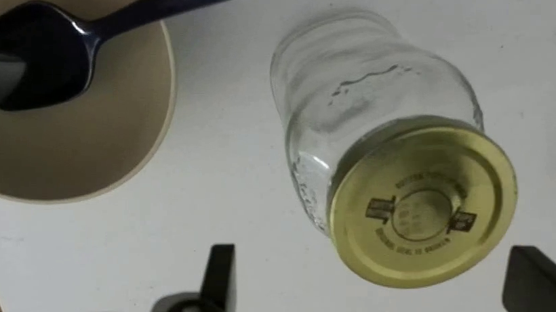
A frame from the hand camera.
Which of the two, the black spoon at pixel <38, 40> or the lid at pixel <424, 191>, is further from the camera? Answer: black spoon
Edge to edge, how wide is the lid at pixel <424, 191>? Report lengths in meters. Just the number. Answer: 0.061
